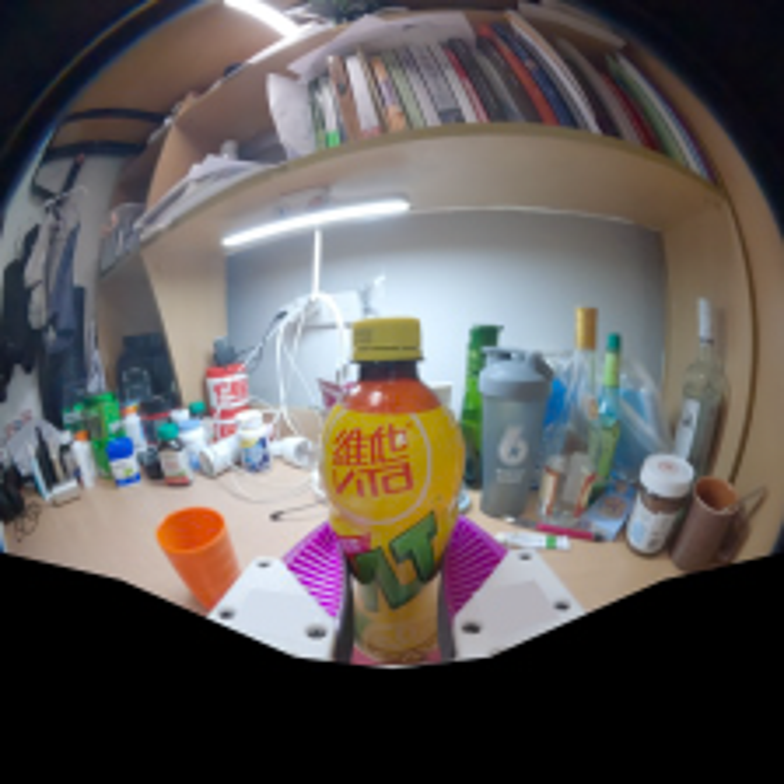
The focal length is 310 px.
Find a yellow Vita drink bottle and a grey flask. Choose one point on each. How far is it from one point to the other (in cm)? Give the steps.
Yellow Vita drink bottle: at (390, 474), depth ≈ 9.2 cm
Grey flask: at (516, 428), depth ≈ 32.8 cm
Gap in the image plane ≈ 14.2 cm
Depth gap = 32.8 - 9.2 = 23.6 cm
Straight-line distance = √(gap in the image plane² + depth gap²) = √(14.2² + 23.6²) = 27.5 cm
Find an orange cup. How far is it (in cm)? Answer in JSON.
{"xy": [197, 554], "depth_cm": 16.9}
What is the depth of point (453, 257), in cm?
60.5
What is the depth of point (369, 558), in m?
0.098
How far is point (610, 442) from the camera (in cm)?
34.1
